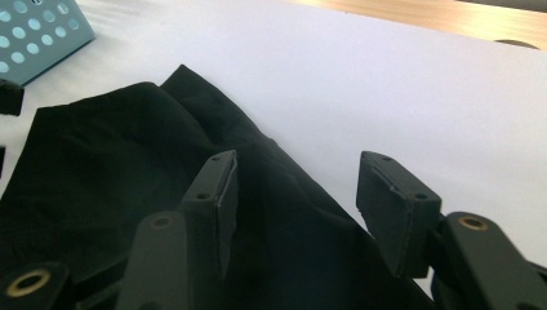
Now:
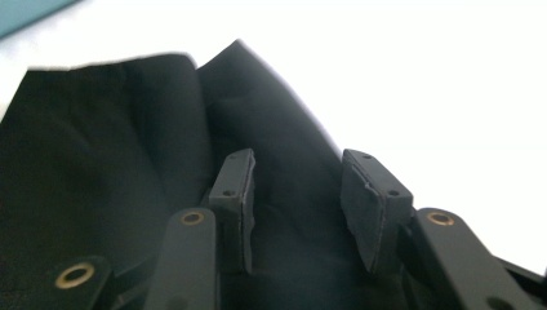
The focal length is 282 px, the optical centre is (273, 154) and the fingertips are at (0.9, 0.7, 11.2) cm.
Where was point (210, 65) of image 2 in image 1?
[168, 82]
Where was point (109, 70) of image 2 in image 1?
[99, 99]
